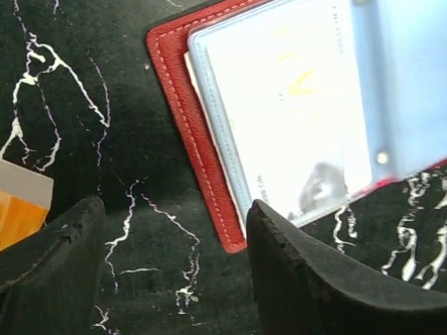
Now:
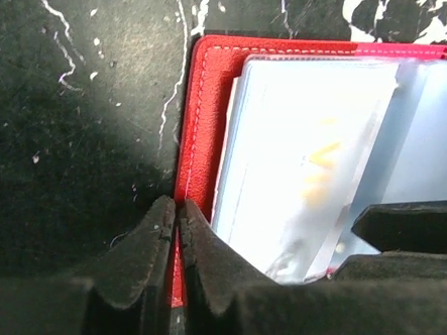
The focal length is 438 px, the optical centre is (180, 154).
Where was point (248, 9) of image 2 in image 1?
out of view
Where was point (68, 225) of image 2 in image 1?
[171, 128]
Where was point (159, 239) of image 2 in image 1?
on the gripper
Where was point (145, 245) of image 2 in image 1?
on the gripper
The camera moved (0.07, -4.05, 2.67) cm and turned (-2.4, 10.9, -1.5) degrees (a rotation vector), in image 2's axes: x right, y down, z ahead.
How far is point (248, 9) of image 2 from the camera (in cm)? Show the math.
Match in image 1: out of view, so can't triangulate
Depth ≈ 12.8 cm
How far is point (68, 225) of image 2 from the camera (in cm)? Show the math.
Match in image 1: (171, 128)
Lens distortion: small
Corrected for the turn = (171, 128) rotated by (2.4, -10.9, 1.5) degrees = (87, 107)
Shift in y = 107 - 225 = -118 px
Pixels from centre = 107 - 154 = -47 px
Depth = (focal length * move down - pixels from centre * move ahead) / shift = (438 * (-4.05) - (-47) * 2.67) / (-118) = (-1773.9 - (-125.49)) / (-118) = -1648.41 / (-118) = 14.0 cm
